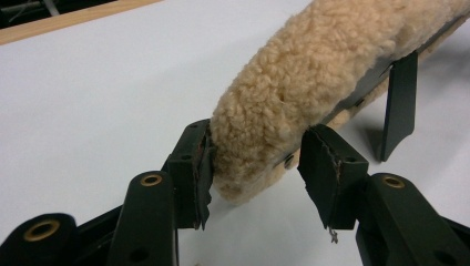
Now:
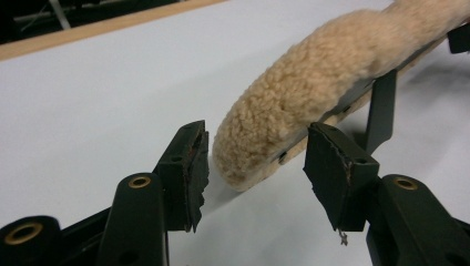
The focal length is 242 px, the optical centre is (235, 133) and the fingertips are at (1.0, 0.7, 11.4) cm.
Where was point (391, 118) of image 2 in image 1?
[413, 110]
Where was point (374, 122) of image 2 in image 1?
[393, 116]
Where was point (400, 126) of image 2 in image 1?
[421, 122]
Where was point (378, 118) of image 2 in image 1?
[398, 111]
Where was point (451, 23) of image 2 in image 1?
out of view
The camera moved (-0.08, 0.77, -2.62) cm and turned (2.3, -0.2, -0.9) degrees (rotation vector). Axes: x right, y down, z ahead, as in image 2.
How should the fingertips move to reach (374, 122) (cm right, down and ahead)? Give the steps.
In image 1: (393, 116)
Lens distortion: small
Without the rotation = (393, 116) rotated by (-2.3, 0.2, 0.9) degrees = (394, 128)
Parallax in x = 394 − 374 = 20 px
Pixels from centre = 394 − 235 = 159 px
Depth = (focal length × move right − pixels from centre × move ahead) ÷ parallax = (242 × (-0.08) − 159 × (-2.62)) ÷ 20 = (-19.36 − (-416.58)) ÷ 20 = 397.22 ÷ 20 = 19.9 cm
Right of the camera ≈ 11.6 cm
Down from the camera ≈ -0.9 cm
Offset = (right, down, depth) − fingertips = (11.6, -0.9, 19.9) − (1.0, 0.7, 11.4) = (10.6, -1.6, 8.5) cm
Would closing now pinch that exact spot? no
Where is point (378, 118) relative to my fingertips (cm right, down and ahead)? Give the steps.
In image 1: (398, 111)
Lens distortion: small
Without the rotation = (398, 111) rotated by (-2.3, 0.2, 0.9) degrees = (399, 123)
Parallax in x = 399 − 378 = 21 px
Pixels from centre = 399 − 235 = 164 px
Depth = (focal length × move right − pixels from centre × move ahead) ÷ parallax = (242 × (-0.08) − 164 × (-2.62)) ÷ 21 = (-19.36 − (-429.68)) ÷ 21 = 410.32 ÷ 21 = 19.5 cm
Right of the camera = (x − centre x) × depth ÷ focal length = (378 − 235) × 19.5 ÷ 242 = 11.5 cm
Down from the camera = (y − centre y) × depth ÷ focal length = (118 − 133) × 19.5 ÷ 242 = -1.2 cm
Offset = (right, down, depth) − fingertips = (11.5, -1.2, 19.5) − (1.0, 0.7, 11.4) = (10.5, -1.9, 8.1) cm
Would closing now pinch that exact spot? no
